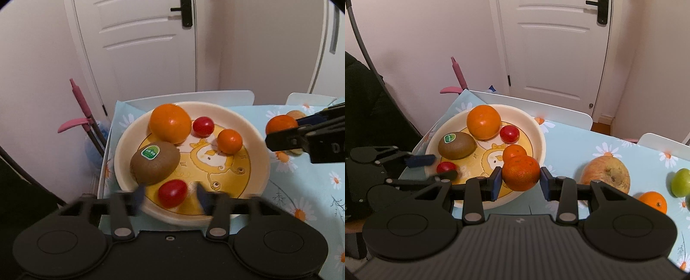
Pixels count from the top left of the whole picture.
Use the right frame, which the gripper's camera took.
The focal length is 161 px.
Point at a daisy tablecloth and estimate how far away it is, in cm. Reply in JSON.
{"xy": [573, 142], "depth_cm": 27.2}
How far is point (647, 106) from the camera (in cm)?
54.6
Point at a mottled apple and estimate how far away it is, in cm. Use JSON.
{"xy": [606, 173], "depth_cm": 16.5}
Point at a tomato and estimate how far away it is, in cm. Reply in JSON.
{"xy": [445, 166], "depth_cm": 20.7}
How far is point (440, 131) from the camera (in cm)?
27.6
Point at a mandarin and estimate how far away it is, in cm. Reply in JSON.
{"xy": [520, 172], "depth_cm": 12.4}
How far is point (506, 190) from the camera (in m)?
0.218
